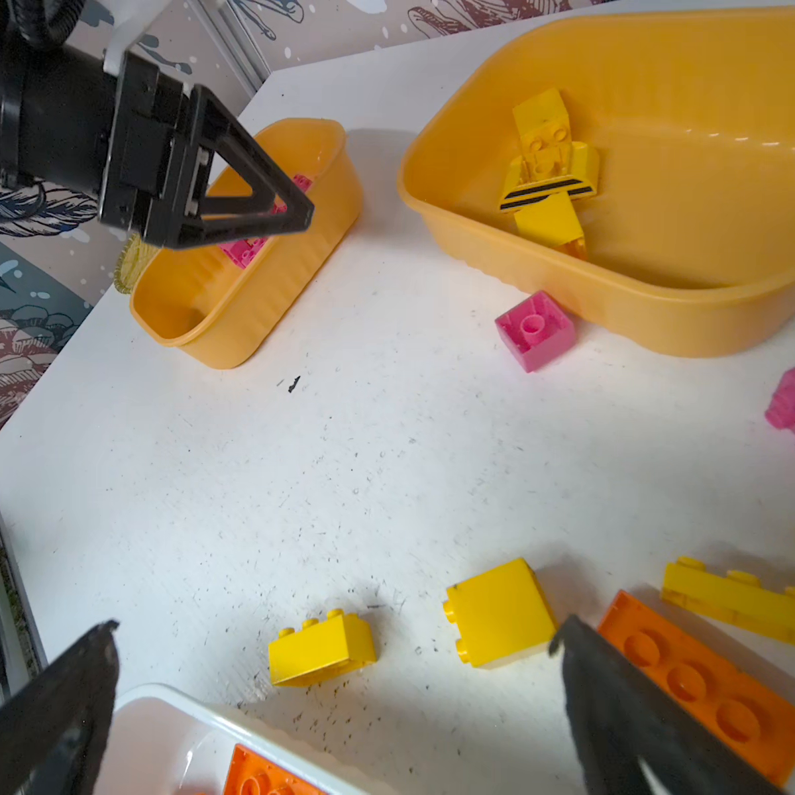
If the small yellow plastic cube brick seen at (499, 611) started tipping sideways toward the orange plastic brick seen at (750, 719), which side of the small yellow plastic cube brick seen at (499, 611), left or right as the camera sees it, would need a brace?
Right.
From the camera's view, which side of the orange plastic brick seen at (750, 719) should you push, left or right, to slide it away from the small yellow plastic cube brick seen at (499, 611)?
Left.
